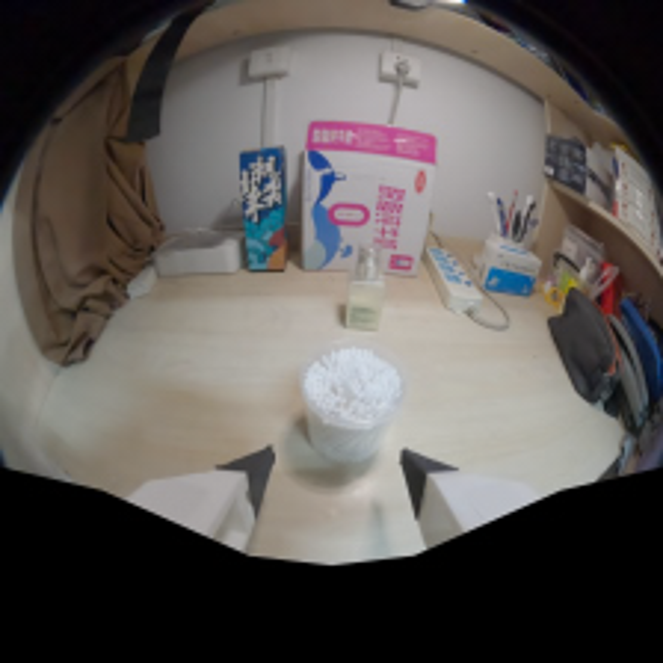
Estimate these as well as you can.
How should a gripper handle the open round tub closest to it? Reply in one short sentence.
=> Grip it gently by its sides and keep it upright so nothing spills out.
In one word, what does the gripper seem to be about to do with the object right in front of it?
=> Grasping
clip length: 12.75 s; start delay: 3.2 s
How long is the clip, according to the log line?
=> 12.75 seconds
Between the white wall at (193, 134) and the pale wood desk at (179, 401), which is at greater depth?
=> The white wall.
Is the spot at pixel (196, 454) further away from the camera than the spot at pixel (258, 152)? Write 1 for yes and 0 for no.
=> 0
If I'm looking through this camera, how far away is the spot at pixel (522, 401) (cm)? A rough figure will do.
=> 26 cm.
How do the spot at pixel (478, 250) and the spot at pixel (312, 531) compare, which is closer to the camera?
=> The spot at pixel (312, 531).
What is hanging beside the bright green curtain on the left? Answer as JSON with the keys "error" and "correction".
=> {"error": "the curtain is not bright green", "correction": "the curtain on the left is brown, with a dark strip hanging by it"}
